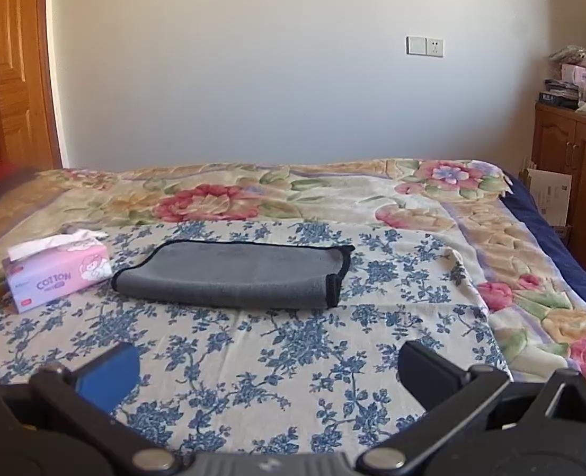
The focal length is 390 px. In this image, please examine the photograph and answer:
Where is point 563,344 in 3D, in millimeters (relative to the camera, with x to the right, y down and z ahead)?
(345, 129, 398)

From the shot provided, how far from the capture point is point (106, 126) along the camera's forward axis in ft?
6.016

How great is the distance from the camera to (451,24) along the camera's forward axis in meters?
1.468

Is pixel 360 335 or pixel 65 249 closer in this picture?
pixel 360 335

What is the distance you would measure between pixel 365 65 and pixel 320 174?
88.0cm

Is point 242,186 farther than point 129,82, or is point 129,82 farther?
point 129,82

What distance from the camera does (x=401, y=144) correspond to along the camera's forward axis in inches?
67.89

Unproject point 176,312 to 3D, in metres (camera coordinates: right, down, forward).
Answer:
(-0.137, 0.088, 0.446)

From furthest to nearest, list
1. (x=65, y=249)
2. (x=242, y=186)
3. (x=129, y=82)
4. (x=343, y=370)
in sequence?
(x=129, y=82) > (x=242, y=186) > (x=65, y=249) > (x=343, y=370)

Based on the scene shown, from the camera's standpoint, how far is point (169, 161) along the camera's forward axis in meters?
1.882

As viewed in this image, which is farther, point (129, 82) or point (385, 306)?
point (129, 82)

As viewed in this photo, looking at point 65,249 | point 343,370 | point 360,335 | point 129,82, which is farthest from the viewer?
point 129,82

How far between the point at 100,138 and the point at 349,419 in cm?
201.6

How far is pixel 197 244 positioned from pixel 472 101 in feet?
5.004

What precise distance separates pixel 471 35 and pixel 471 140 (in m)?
0.496

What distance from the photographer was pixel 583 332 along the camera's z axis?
0.412 m

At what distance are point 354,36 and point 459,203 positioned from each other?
1.079 metres

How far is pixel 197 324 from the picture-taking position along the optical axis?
1.396 feet

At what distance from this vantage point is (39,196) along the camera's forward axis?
867mm

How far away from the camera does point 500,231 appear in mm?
693

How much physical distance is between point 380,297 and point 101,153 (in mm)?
1896

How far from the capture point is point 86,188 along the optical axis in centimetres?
98.2

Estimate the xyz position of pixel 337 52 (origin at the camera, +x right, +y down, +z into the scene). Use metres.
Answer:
(0.203, -0.817, 1.594)
